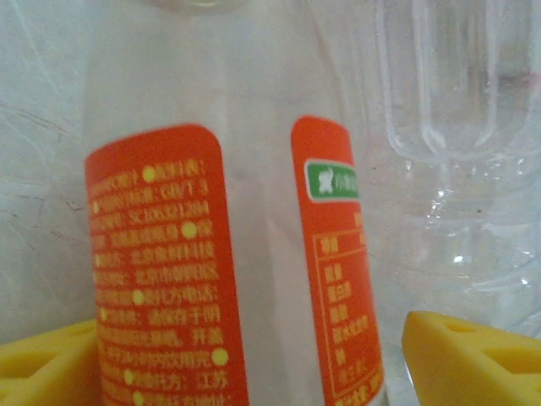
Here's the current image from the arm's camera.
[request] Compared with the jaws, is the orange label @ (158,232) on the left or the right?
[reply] Should be left.
